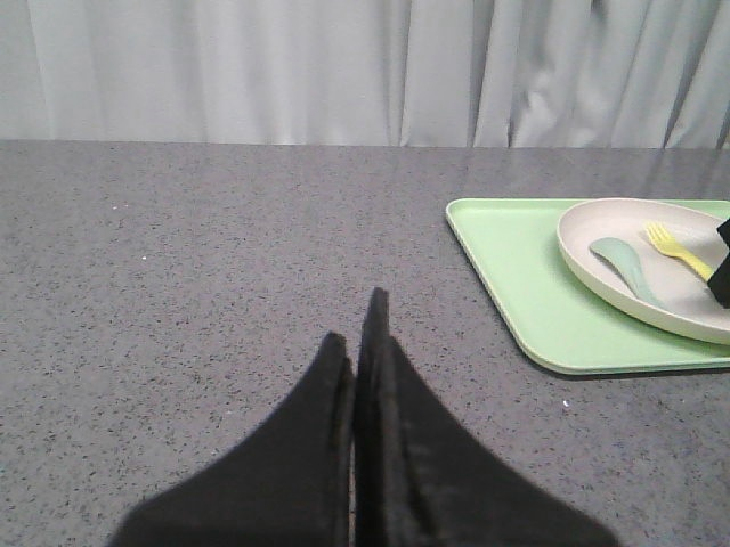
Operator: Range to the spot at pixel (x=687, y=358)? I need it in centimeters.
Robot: 43.0
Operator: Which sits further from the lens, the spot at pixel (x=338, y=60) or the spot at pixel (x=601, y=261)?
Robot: spot at pixel (x=338, y=60)
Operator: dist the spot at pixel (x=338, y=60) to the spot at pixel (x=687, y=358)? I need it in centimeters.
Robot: 51.1
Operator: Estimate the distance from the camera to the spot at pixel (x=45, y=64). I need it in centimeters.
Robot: 65.2
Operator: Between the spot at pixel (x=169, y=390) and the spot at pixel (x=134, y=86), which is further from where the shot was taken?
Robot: spot at pixel (x=134, y=86)
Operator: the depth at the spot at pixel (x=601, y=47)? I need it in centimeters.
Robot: 76.8
